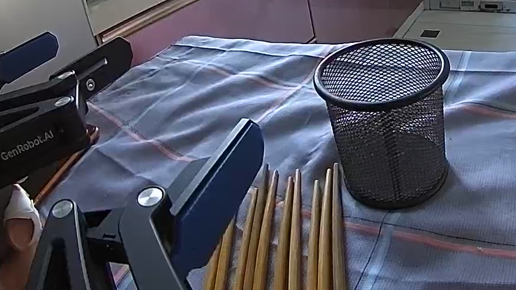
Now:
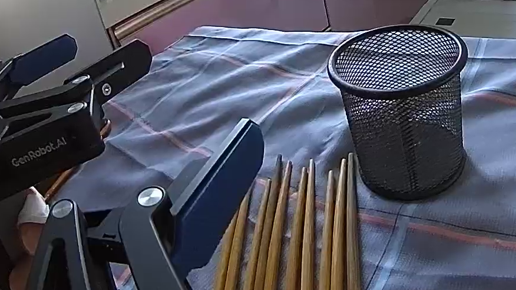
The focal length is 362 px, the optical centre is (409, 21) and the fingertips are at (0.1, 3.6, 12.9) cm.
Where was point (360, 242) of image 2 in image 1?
[345, 249]
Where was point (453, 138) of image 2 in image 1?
[436, 149]
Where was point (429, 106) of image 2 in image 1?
[412, 118]
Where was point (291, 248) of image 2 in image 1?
[278, 255]
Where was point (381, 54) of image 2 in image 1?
[366, 67]
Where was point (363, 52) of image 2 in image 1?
[348, 65]
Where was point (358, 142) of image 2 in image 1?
[343, 152]
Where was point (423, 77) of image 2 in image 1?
[407, 90]
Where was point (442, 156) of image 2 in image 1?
[425, 166]
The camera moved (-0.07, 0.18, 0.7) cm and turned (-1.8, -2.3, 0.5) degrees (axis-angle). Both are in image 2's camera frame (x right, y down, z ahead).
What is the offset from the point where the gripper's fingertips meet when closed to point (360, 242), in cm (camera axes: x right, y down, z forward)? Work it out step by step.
Same point in image 1: (345, 249)
Lens distortion: too large to triangulate
Depth by eye ≈ 20.2 cm
Right of the camera ≈ -3.2 cm
Down from the camera ≈ 14.4 cm
Offset = (right, down, depth) - fingertips = (-3.2, 14.4, 20.2) - (0.1, 3.6, 12.9) = (-3.3, 10.8, 7.3) cm
If I closed now, would that point be between the fingertips? no
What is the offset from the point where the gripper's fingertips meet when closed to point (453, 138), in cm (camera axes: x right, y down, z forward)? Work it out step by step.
Same point in image 1: (436, 149)
Lens distortion: small
With the camera's turn undone = (436, 149) rotated by (1.8, 2.3, -0.5) degrees = (451, 137)
Disparity in x = 451 - 453 = -2 px, too small to triangulate
Depth by eye ≈ 23.5 cm
Right of the camera ≈ 3.0 cm
Down from the camera ≈ 8.0 cm
Offset = (right, down, depth) - fingertips = (3.0, 8.0, 23.5) - (0.1, 3.6, 12.9) = (2.9, 4.4, 10.6) cm
If I closed now, would that point be between the fingertips? no
